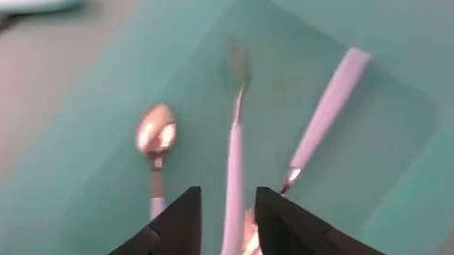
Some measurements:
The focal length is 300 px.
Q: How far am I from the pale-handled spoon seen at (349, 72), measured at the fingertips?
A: about 0.151 m
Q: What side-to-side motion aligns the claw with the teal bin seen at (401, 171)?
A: right 0.119 m
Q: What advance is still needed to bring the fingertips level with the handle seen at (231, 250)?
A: about 0.072 m
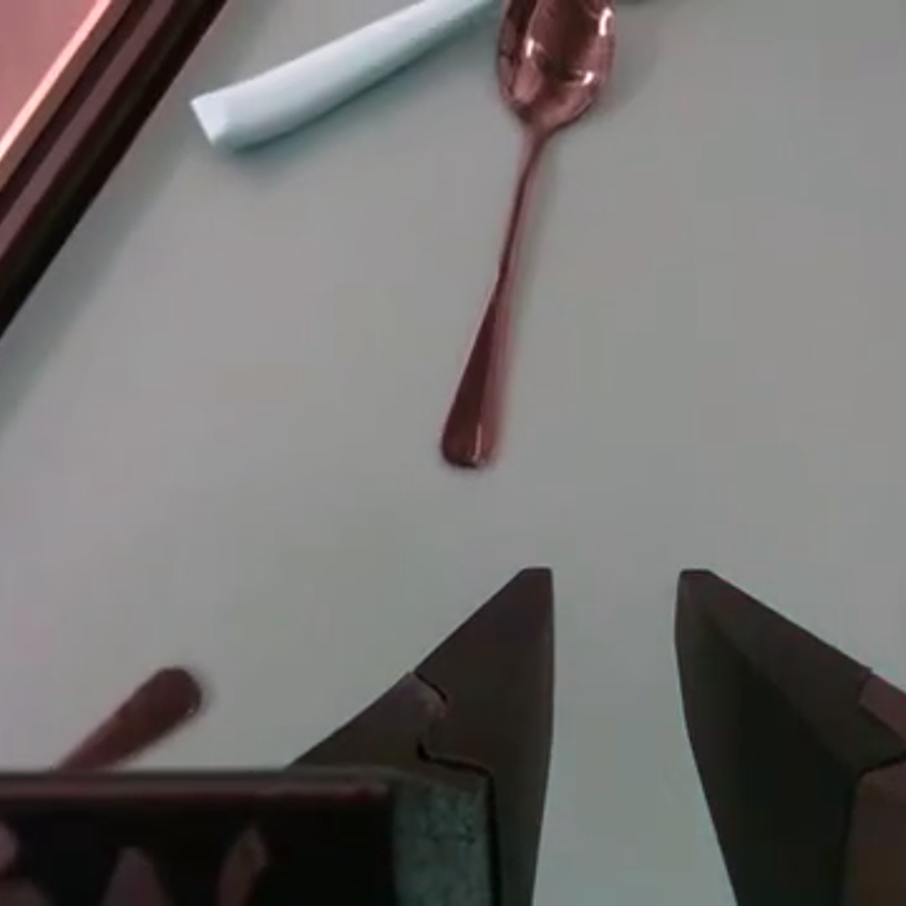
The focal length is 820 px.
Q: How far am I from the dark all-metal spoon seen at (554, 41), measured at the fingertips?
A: about 0.222 m
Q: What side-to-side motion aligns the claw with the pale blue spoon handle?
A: left 0.101 m
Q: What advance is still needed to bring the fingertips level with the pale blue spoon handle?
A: about 0.190 m
